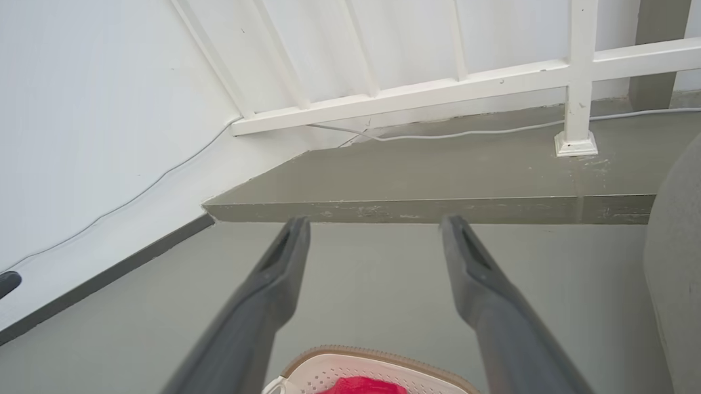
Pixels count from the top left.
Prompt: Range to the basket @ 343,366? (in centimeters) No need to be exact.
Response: The depth of the basket @ 343,366 is 44cm.

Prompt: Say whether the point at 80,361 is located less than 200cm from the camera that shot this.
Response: yes

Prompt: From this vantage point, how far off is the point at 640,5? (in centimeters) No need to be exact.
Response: The camera sees the point at 640,5 at a depth of 63cm.

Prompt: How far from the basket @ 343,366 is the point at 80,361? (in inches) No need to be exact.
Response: The actual distance between the point at 80,361 and the basket @ 343,366 is close to 30in.

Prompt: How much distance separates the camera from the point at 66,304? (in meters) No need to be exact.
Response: In this image, the depth of the point at 66,304 is roughly 1.02m.

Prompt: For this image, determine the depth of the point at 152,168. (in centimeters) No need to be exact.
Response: From the viewpoint of this photo, the point at 152,168 is 94cm away.

